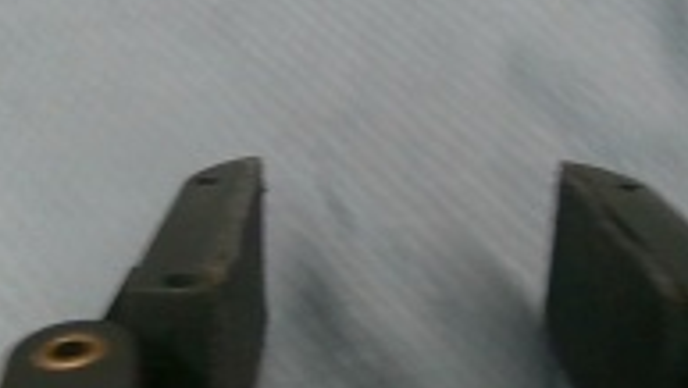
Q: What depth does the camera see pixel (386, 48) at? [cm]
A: The distance between the lens and pixel (386, 48) is 14 centimeters.
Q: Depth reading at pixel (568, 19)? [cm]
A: From the viewpoint of this photo, pixel (568, 19) is 14 centimeters away.
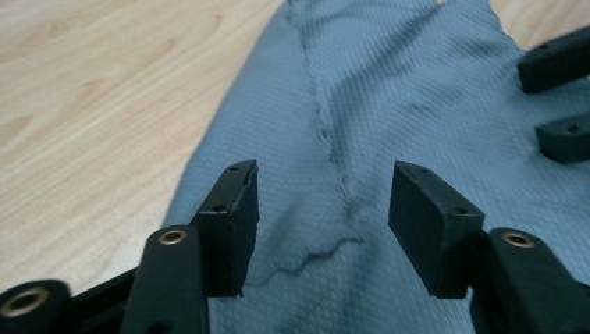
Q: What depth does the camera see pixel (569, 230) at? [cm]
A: The distance between the lens and pixel (569, 230) is 12 centimeters.
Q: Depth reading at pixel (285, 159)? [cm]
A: From the viewpoint of this photo, pixel (285, 159) is 14 centimeters away.
